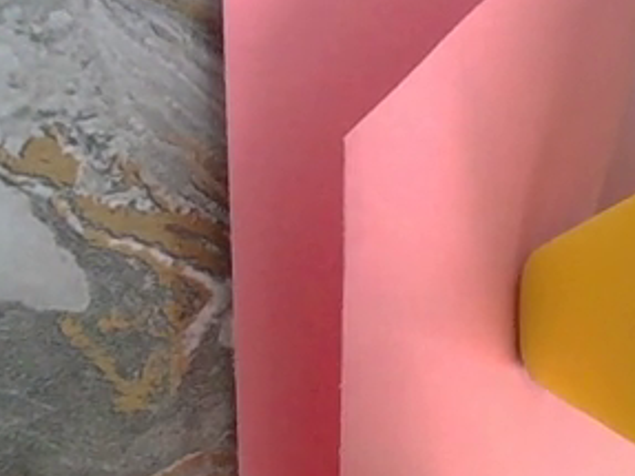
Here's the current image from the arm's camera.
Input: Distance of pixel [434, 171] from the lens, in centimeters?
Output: 10.2
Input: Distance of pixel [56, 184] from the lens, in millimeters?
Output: 92
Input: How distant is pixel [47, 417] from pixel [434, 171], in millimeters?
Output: 49
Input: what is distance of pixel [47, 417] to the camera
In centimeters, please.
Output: 9.0
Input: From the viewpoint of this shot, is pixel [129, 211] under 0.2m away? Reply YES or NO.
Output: YES.
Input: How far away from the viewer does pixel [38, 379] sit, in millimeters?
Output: 90
